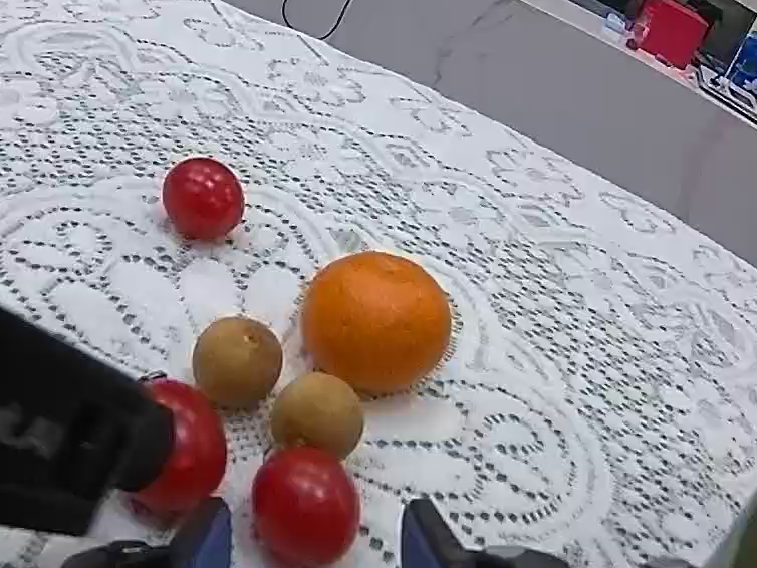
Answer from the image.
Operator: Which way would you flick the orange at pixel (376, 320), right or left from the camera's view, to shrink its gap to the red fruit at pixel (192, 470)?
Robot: left
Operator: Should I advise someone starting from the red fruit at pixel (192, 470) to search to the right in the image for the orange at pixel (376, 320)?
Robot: yes
